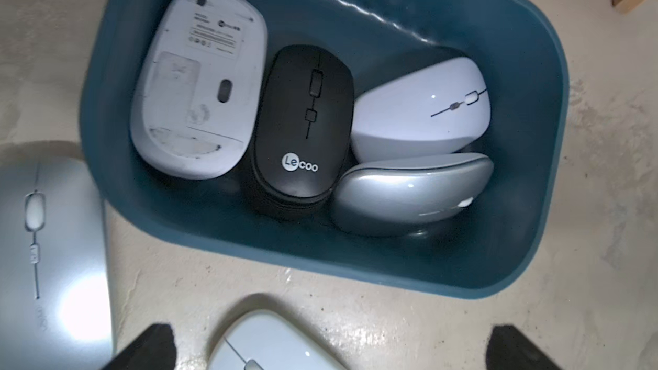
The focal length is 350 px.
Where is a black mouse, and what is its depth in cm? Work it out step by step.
Pixel: (304, 119)
Edges: (276, 215), (326, 50)
Size in pixels = √((326 − 276)² + (215 − 50)²) = 172 px
Physical size ≈ 9.7 cm
Distance from the camera = focal length × physical size / size in pixels = 350 × 9.7 / 172 = 19.7 cm
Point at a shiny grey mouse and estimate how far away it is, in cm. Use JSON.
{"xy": [410, 189], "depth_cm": 21.2}
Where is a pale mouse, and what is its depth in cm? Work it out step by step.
Pixel: (421, 110)
Edges: (405, 75), (431, 155)
Size in pixels = √((431 − 405)² + (155 − 75)²) = 84 px
Physical size ≈ 5.2 cm
Distance from the camera = focal length × physical size / size in pixels = 350 × 5.2 / 84 = 21.7 cm
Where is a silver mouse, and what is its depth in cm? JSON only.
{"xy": [34, 271], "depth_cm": 16.0}
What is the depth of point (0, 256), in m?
0.158
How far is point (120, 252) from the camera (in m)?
0.191
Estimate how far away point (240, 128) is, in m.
0.179
